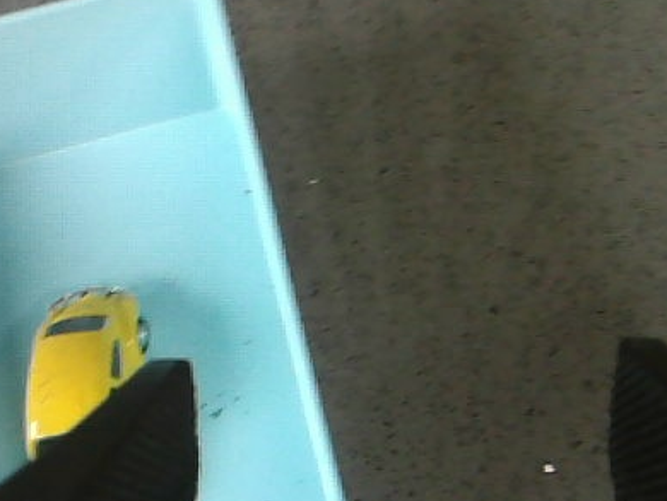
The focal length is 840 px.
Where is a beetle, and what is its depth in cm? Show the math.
Location: (81, 363)
Edge pixels: (25, 402), (138, 299)
Apparent size = sqrt((138 - 25)^2 + (402 - 299)^2) = 153 px
Physical size ≈ 6.5 cm
Depth = focal length * physical size / apparent size = 840 * 6.5 / 153 = 35.7 cm
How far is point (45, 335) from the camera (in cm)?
37.1
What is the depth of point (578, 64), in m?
0.476
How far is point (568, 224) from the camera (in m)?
0.436
